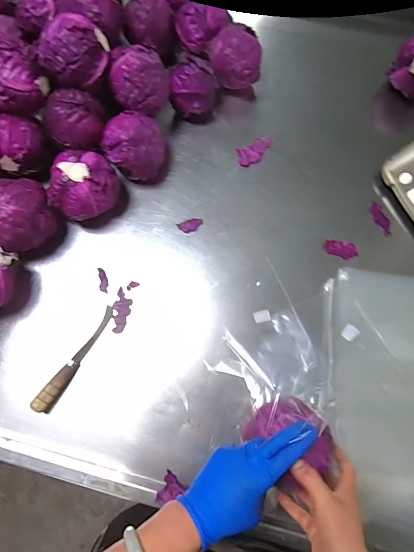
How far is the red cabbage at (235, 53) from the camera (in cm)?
74.1
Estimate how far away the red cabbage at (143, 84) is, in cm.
67.4
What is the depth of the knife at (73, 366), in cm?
60.7
